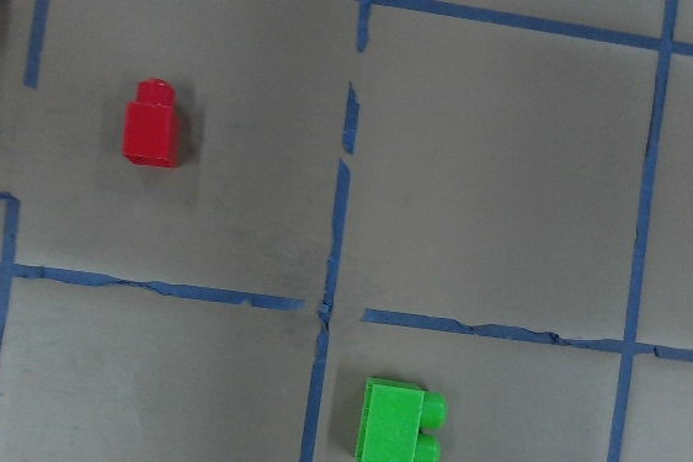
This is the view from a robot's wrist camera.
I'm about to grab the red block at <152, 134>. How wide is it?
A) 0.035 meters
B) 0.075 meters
A
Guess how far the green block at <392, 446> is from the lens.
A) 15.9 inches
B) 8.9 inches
A
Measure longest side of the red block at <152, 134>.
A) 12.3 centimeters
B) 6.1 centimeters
B
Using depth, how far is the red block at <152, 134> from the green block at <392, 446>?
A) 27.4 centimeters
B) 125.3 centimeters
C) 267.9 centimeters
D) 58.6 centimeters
A
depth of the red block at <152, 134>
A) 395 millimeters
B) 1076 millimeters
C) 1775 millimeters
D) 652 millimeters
A
